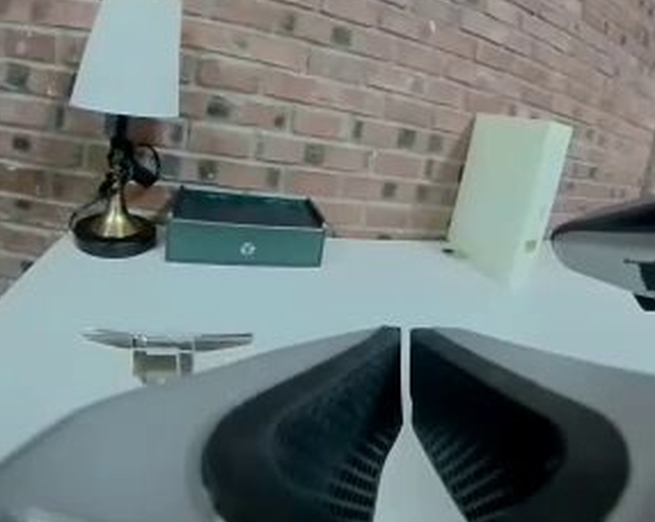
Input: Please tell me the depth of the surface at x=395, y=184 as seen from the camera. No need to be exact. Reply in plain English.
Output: 722 millimeters or so.
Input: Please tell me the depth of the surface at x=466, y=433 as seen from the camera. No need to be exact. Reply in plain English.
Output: 88 millimeters or so.
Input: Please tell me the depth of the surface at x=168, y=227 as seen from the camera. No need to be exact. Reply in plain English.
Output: 507 millimeters or so.
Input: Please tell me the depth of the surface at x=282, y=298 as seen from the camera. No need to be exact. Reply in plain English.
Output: 502 millimeters or so.
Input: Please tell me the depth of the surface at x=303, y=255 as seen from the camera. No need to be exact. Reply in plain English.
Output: 579 millimeters or so.
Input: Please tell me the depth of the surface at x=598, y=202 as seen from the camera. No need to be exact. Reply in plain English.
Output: 957 millimeters or so.
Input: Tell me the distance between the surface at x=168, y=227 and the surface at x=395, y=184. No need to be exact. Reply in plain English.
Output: That's roughly 451 millimeters.
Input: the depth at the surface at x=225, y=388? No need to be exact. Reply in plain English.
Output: Close to 85 millimeters.
